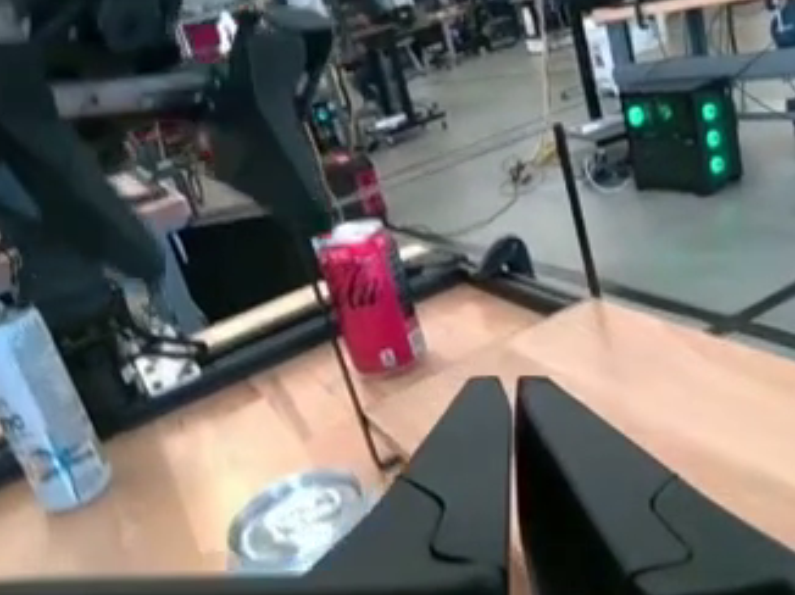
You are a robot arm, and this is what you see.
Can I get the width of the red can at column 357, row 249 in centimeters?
6cm
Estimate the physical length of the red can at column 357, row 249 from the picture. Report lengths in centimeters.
13cm
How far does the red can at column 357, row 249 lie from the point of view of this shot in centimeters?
63cm
